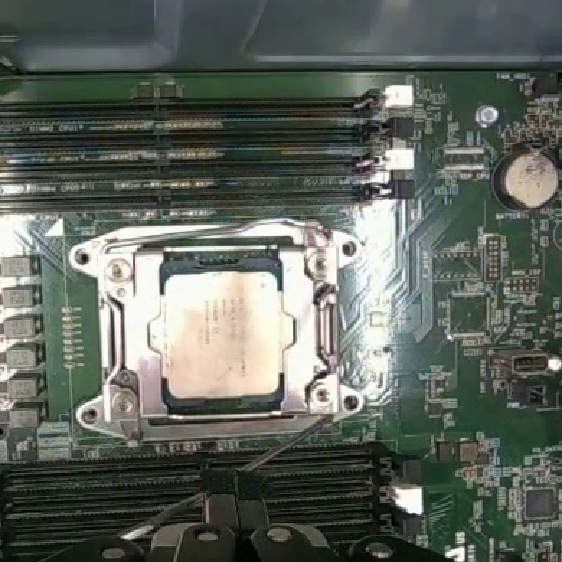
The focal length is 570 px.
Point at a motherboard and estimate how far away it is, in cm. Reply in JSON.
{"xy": [38, 299], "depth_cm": 20.0}
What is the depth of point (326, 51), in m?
0.19
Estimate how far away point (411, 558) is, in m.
0.10
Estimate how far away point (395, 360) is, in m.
0.21
